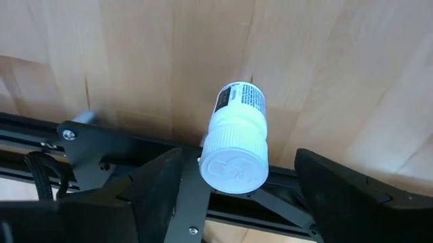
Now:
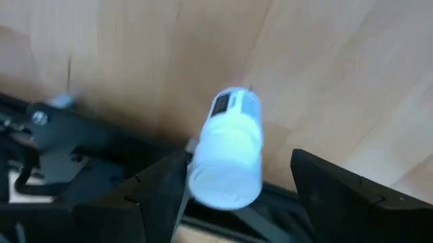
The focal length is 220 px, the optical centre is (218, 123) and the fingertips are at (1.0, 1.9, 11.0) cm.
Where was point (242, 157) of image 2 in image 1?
[245, 143]
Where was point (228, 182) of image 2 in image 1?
[236, 168]
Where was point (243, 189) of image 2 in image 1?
[251, 172]
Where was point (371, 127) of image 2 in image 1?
[378, 98]
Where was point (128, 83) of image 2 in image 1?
[140, 92]
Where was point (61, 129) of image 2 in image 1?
[88, 143]
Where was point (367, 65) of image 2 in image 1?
[362, 37]
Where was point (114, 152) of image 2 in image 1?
[136, 157]
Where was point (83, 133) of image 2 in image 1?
[107, 143]
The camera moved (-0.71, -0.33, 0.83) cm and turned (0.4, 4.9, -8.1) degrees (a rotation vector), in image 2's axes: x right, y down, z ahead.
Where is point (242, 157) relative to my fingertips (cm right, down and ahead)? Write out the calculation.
Same point in image 1: (245, 143)
Lens distortion: small
Corrected for the turn = (245, 143) rotated by (-0.4, -4.9, 8.1) degrees = (223, 147)
Parallax in x = 223 − 242 = -19 px
Pixels from centre = 223 − 218 = 5 px
Depth = (focal length × move right − pixels from centre × move ahead) ÷ parallax = (220 × (-0.71) − 5 × 0.83) ÷ (-19) = (-156.2 − 4.15) ÷ (-19) = -160.35 ÷ (-19) = 8.4 cm
Right of the camera = (x − centre x) × depth ÷ focal length = (242 − 218) × 8.4 ÷ 220 = 0.9 cm
Down from the camera = (y − centre y) × depth ÷ focal length = (157 − 123) × 8.4 ÷ 220 = 1.3 cm
Offset = (right, down, depth) − fingertips = (0.9, 1.3, 8.4) − (1.0, 1.9, 11.0) = (-0.1, -0.6, -2.6) cm
Between the fingers? maybe
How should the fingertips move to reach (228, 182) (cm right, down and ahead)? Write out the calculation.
Same point in image 1: (236, 168)
Lens distortion: small
Corrected for the turn = (236, 168) rotated by (-0.4, -4.9, 8.1) degrees = (211, 170)
Parallax in x = 211 − 228 = -17 px
Pixels from centre = 211 − 218 = -7 px
Depth = (focal length × move right − pixels from centre × move ahead) ÷ parallax = (220 × (-0.71) − (-7) × 0.83) ÷ (-17) = (-156.2 − (-5.81)) ÷ (-17) = -150.39 ÷ (-17) = 8.8 cm
Right of the camera = (x − centre x) × depth ÷ focal length = (228 − 218) × 8.8 ÷ 220 = 0.4 cm
Down from the camera = (y − centre y) × depth ÷ focal length = (182 − 123) × 8.8 ÷ 220 = 2.4 cm
Offset = (right, down, depth) − fingertips = (0.4, 2.4, 8.8) − (1.0, 1.9, 11.0) = (-0.6, 0.5, -2.2) cm
Between the fingers? yes
